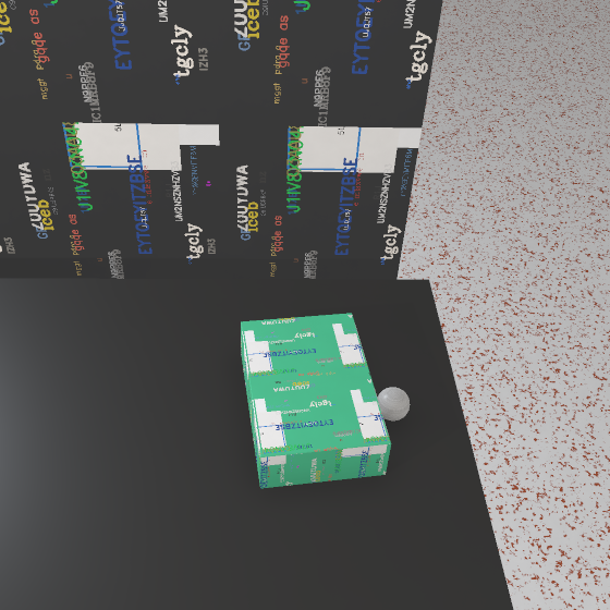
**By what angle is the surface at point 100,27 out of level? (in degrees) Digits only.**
90

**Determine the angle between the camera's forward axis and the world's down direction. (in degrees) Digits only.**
48

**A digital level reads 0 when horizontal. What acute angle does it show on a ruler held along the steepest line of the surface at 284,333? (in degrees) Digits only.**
0

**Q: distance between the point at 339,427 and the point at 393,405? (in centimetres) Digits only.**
10

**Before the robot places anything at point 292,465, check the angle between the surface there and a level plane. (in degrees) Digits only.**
90

